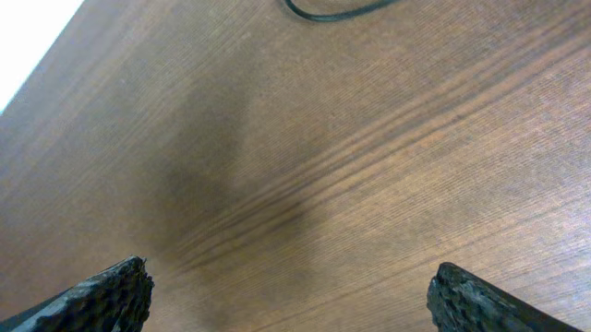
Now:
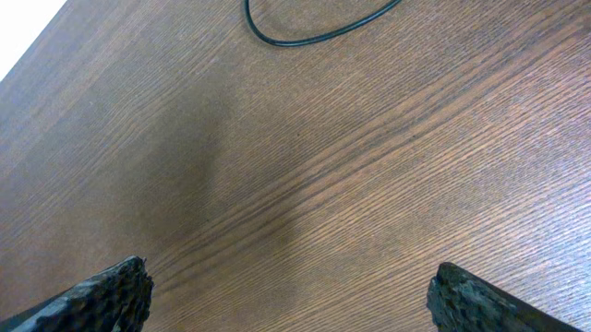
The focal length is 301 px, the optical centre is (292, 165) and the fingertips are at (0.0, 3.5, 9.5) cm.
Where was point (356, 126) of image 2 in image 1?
[394, 105]
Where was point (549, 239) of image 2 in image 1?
out of view
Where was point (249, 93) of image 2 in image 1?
[281, 70]
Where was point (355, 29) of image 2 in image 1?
[398, 1]
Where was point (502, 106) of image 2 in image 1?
[563, 83]
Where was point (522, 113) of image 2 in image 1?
[586, 91]
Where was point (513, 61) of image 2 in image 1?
[582, 32]
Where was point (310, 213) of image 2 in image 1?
[342, 195]
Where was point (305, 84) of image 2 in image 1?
[340, 60]
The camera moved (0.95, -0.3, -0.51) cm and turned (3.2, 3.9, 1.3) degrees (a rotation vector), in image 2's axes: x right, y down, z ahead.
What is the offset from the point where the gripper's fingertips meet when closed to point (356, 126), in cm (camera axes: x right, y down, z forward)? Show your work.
Match in image 1: (394, 105)
Lens distortion: small
Without the rotation = (394, 105) rotated by (-3.2, -3.9, -1.3) degrees = (370, 121)
Parallax in x = 370 - 356 = 14 px
Pixels from centre = 370 - 292 = 78 px
Depth = (focal length * move right - pixels from centre * move ahead) / parallax = (301 * 0.95 - 78 * (-0.51)) / 14 = (285.95 - (-39.78)) / 14 = 325.73 / 14 = 23.3 cm
Right of the camera = (x - centre x) * depth / focal length = (356 - 292) * 23.3 / 301 = 5.0 cm
Down from the camera = (y - centre y) * depth / focal length = (126 - 165) * 23.3 / 301 = -3.0 cm
Offset = (right, down, depth) - fingertips = (5.0, -3.0, 23.3) - (0.0, 3.5, 9.5) = (5.0, -6.5, 13.8) cm
Between the fingers? no
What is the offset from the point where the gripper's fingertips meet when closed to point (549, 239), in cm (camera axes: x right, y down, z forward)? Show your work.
Match in image 1: out of view, so can't triangulate
Depth ~ 17.5 cm
Right of the camera ~ 15.2 cm
Down from the camera ~ 4.4 cm
Offset = (right, down, depth) - fingertips = (15.2, 4.4, 17.5) - (0.0, 3.5, 9.5) = (15.2, 0.9, 8.0) cm
Between the fingers? no
